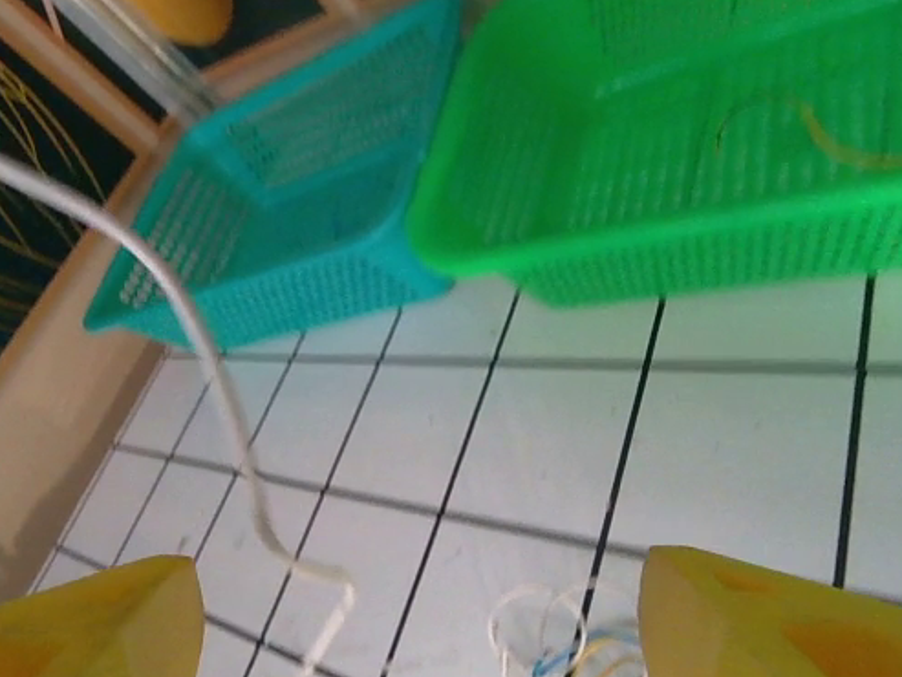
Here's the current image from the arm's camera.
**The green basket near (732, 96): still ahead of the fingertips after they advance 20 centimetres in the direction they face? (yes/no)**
Yes

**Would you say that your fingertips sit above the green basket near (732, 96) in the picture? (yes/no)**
No

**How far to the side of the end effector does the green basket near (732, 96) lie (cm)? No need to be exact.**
20 centimetres to the right

